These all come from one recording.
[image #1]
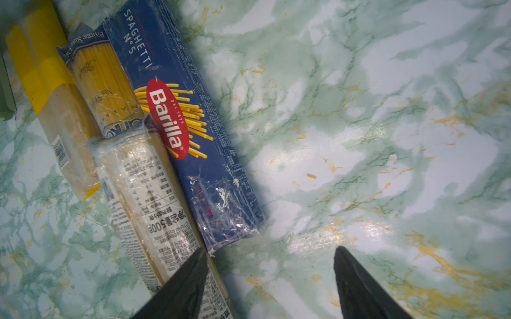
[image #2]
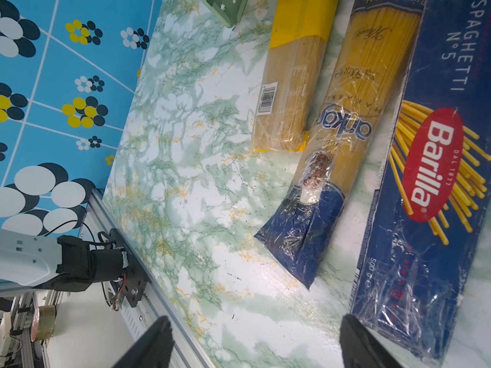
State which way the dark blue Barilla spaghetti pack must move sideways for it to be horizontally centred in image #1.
right

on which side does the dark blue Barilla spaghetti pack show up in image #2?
right

